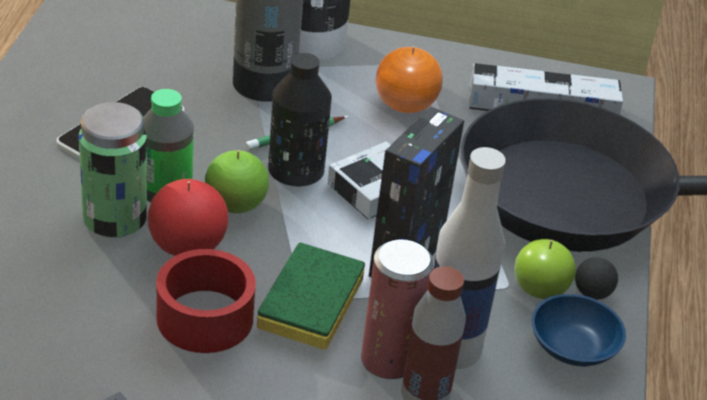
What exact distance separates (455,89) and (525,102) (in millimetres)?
115

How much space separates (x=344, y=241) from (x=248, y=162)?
0.128m

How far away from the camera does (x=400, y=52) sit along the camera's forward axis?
62.22 inches

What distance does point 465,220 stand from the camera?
3.945 ft

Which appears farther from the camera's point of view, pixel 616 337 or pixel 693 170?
pixel 693 170

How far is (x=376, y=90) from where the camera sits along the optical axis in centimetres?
164.2

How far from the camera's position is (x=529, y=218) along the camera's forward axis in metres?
1.477

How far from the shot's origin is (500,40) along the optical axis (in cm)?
196.9

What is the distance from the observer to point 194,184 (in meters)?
1.361

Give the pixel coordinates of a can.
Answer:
(393, 306)

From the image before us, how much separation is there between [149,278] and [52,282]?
94 millimetres

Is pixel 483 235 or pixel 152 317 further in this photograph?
pixel 152 317

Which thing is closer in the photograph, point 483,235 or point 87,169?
point 483,235

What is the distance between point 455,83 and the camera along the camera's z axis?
1670 millimetres

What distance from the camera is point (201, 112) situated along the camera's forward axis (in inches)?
62.07

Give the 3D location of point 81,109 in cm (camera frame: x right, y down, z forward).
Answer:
(-31.0, -10.3, 156.1)

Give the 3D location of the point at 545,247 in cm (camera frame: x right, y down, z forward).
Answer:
(19.1, 4.7, 136.2)

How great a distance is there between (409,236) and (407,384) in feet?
0.508
